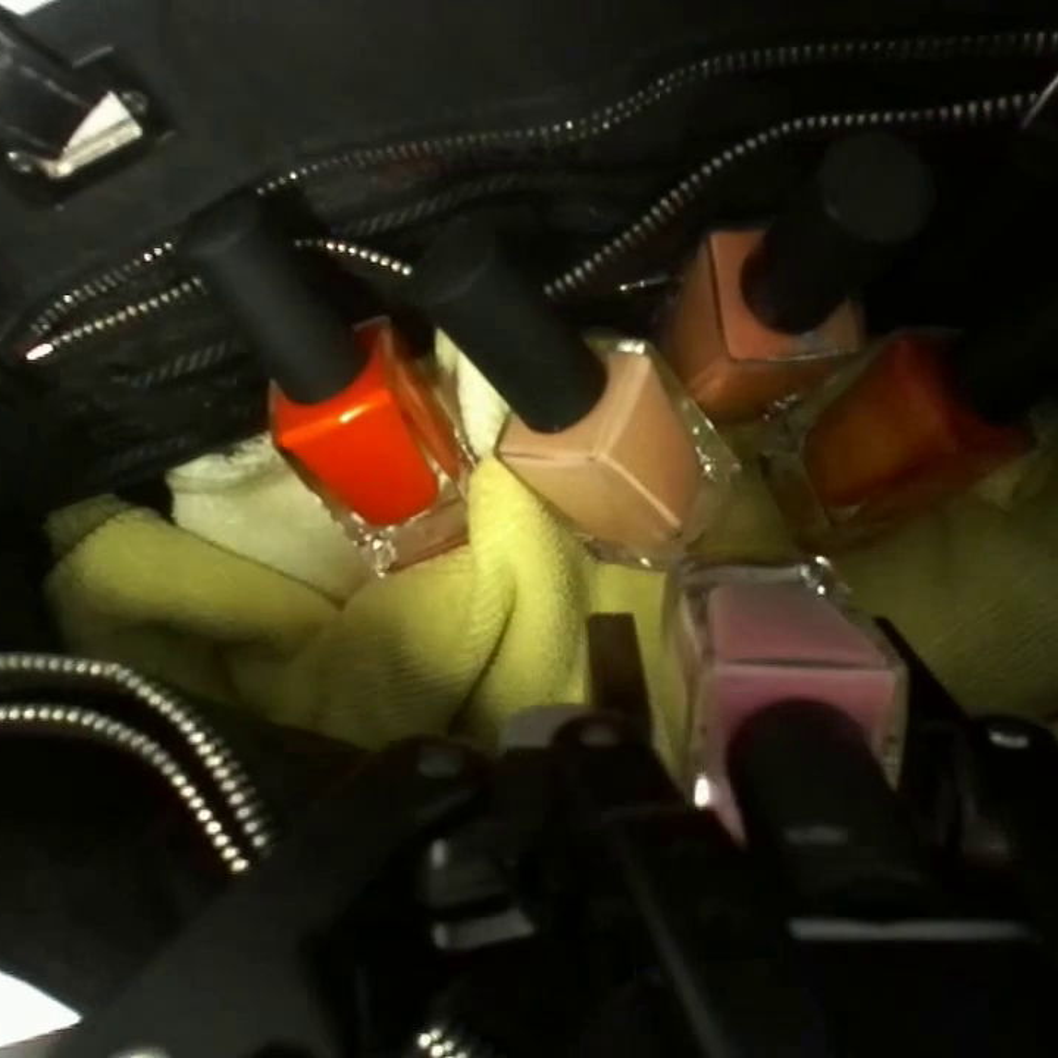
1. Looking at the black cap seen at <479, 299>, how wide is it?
1.6 cm
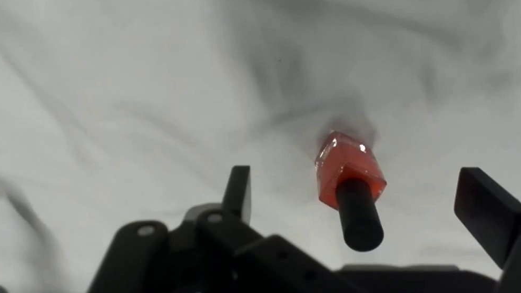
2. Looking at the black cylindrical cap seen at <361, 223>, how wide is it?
1.7 cm
